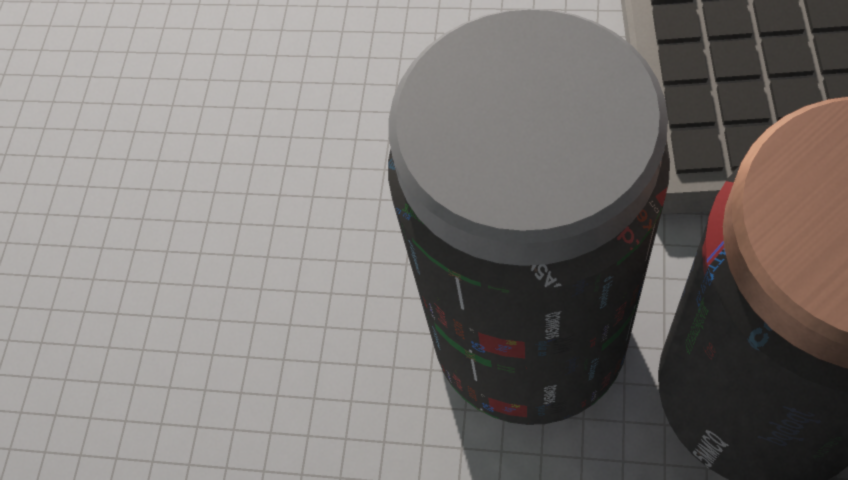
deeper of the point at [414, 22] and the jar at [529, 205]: point at [414, 22]
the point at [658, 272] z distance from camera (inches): 13.3
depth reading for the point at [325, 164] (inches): 14.6
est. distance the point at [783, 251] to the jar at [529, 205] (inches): 2.2
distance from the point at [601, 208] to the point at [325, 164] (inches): 7.6
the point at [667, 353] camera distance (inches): 11.5
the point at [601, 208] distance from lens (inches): 7.7
